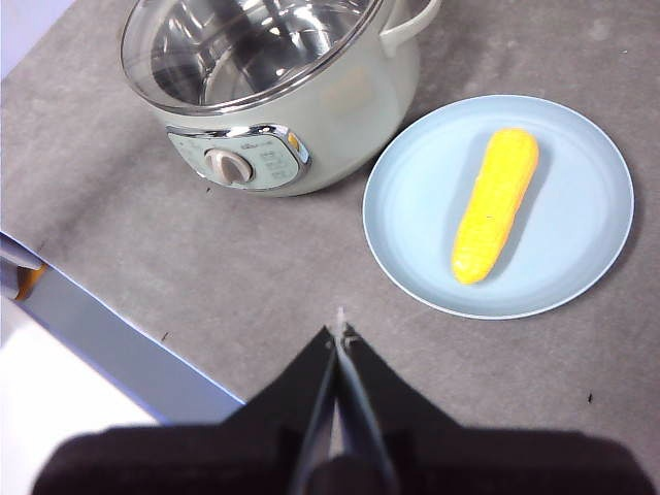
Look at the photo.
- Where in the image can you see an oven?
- The camera can't see the oven from here.
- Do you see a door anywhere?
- No
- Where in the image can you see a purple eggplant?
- I don't see a purple eggplant.
- How wide should I open the fingers to get around the corn? Use a full sentence.
- The breadth of the corn is about 3.5 cm.
- Give a pixel on the steamer, and its distance along the optical axis in cm.
- 279,84, 32.3 cm
- Where in the image can you see the plate?
- 588,186
